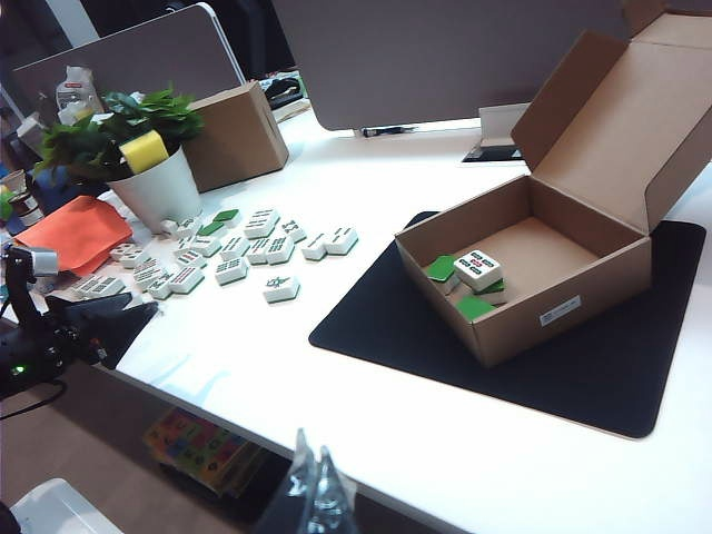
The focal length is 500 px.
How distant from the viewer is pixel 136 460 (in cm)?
155.8

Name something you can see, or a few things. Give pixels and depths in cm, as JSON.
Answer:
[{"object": "potted plant", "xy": [165, 194], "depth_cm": 97.7}, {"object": "paper box", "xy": [579, 295], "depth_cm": 46.4}, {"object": "closed brown carton", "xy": [234, 134], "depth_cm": 107.8}]

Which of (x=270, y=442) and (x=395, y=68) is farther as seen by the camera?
(x=395, y=68)

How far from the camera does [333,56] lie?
3.356 feet

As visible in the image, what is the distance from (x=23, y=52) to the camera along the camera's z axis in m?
3.58

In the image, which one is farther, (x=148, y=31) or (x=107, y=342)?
(x=148, y=31)

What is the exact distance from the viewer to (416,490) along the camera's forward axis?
1.331 feet

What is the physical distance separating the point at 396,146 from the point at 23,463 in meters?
1.68

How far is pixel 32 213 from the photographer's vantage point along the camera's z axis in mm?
1252

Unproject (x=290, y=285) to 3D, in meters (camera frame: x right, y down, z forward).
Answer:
(-0.096, 0.027, 0.678)

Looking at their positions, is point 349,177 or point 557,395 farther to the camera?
point 349,177

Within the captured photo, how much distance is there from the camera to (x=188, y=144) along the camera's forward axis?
109.0 cm

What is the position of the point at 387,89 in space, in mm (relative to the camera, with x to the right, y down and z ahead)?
(51, -349, 1006)

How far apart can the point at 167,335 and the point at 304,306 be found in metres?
0.21

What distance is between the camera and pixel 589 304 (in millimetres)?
474

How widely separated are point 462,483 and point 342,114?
89.0 centimetres

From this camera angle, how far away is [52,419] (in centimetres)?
186.5

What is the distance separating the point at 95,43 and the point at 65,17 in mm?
2749
